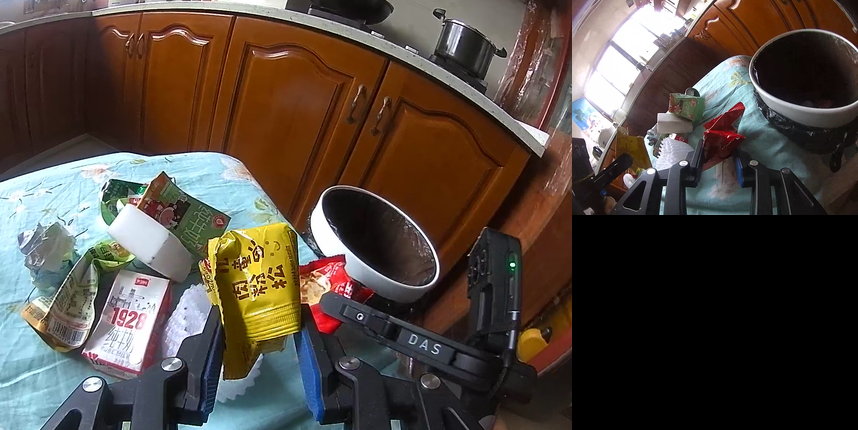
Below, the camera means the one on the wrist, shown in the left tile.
Operator: What width must the gripper clear to close on the yellow snack pouch at [256, 281]? Report lengths in cm.
Robot: 3 centimeters.
Operator: Would you say the white foam block at [151, 241] or the green milk carton at [181, 215] is farther from the camera?
Robot: The green milk carton.
Operator: Estimate the distance between the camera and the yellow snack pouch at [256, 281]. Report lengths in cm.
Robot: 10 centimeters.
